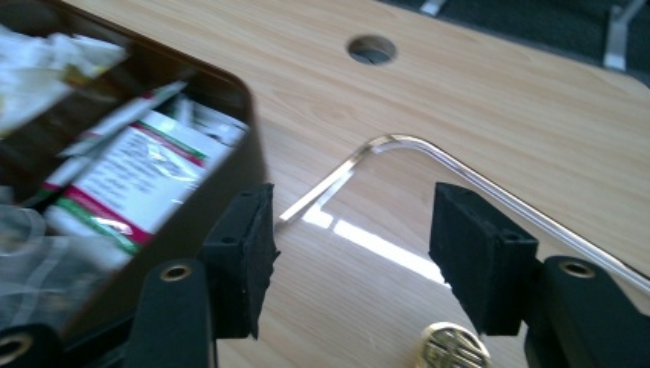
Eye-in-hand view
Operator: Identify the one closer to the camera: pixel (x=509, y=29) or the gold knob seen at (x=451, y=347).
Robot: The gold knob seen at (x=451, y=347) is the nearer one.
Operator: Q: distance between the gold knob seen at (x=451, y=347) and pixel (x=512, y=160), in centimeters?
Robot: About 16.2 cm, straight-line.
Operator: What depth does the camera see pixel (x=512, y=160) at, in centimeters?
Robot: Estimated at 25.6 cm.
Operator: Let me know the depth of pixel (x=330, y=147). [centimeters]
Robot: I'd say 25.9 cm.
